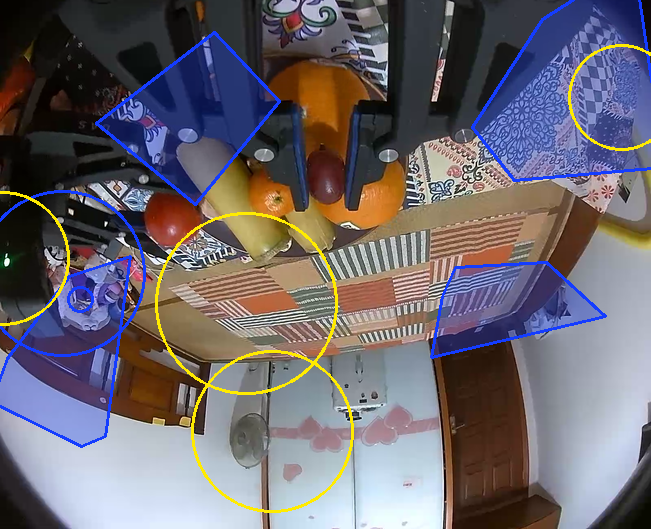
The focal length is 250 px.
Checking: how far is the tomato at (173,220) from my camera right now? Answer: 15.1 centimeters.
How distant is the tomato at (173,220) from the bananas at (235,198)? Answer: 4.9 centimeters.
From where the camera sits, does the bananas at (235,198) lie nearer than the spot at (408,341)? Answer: Yep.
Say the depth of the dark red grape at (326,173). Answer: 10.2 centimeters.
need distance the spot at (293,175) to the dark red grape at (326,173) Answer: 2.2 centimeters.
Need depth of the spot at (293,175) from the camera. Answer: 8.6 centimeters.
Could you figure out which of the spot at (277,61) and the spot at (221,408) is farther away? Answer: The spot at (221,408).
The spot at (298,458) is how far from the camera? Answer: 161.7 centimeters.
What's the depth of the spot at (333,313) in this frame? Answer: 84.7 centimeters.
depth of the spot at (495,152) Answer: 18.1 centimeters.
